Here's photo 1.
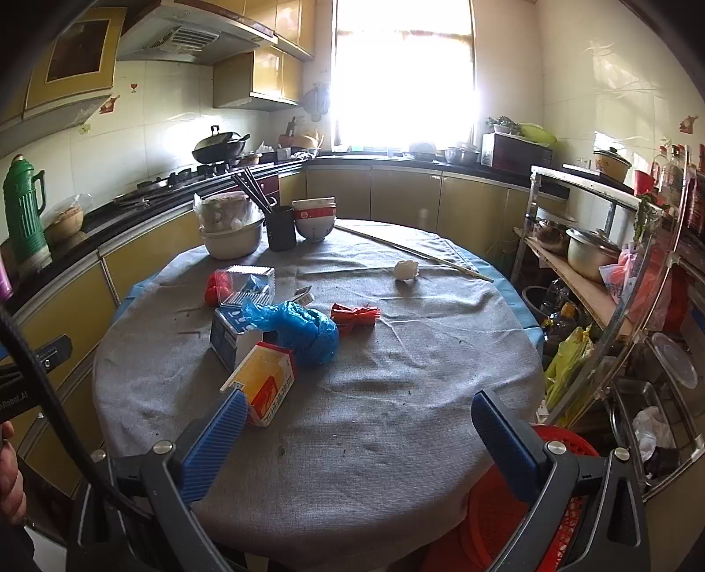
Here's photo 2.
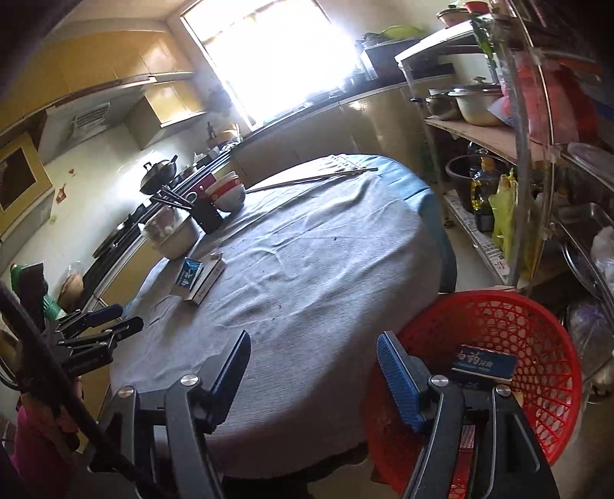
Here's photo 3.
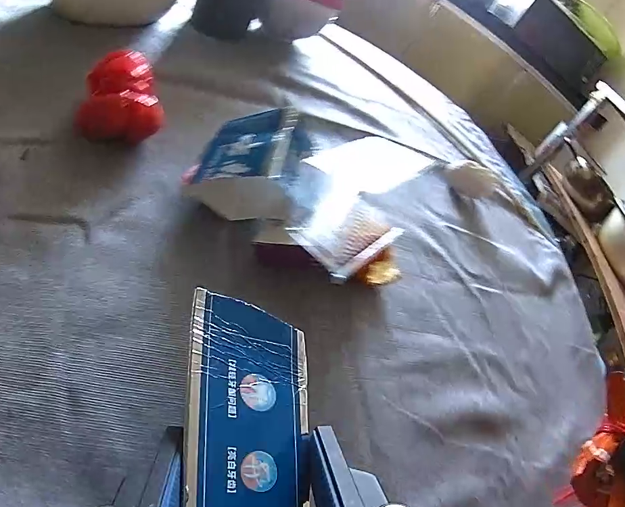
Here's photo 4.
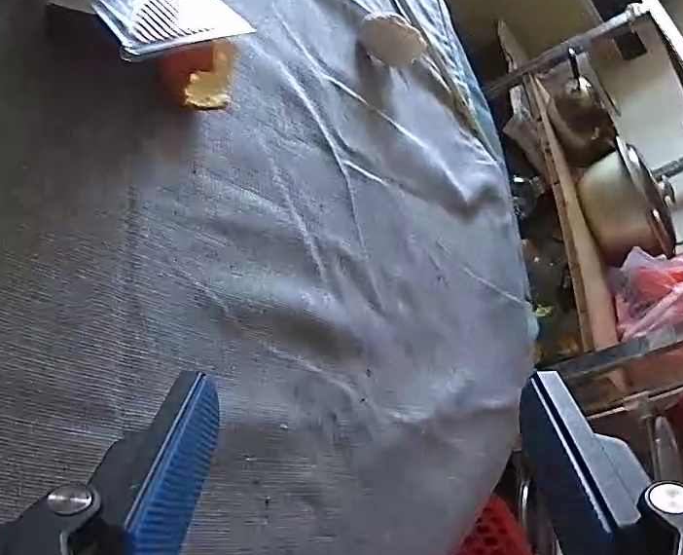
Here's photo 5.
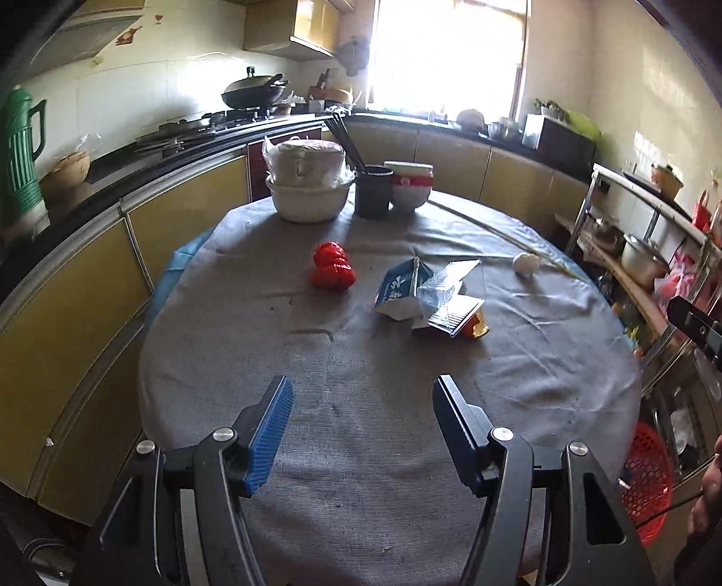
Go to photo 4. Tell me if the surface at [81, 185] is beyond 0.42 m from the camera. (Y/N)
N
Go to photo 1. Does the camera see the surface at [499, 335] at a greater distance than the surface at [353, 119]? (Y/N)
N
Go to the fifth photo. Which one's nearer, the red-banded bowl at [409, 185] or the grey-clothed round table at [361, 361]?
grey-clothed round table
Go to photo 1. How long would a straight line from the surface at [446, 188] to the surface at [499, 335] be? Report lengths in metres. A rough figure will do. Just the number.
1.4
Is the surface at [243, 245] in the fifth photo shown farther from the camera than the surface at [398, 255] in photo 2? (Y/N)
Y
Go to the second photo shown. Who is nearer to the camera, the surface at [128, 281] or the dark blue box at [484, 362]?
dark blue box at [484, 362]
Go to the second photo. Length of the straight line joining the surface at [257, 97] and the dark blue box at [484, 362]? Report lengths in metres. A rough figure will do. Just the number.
2.4
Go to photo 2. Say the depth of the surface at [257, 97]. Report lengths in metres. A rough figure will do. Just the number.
1.7
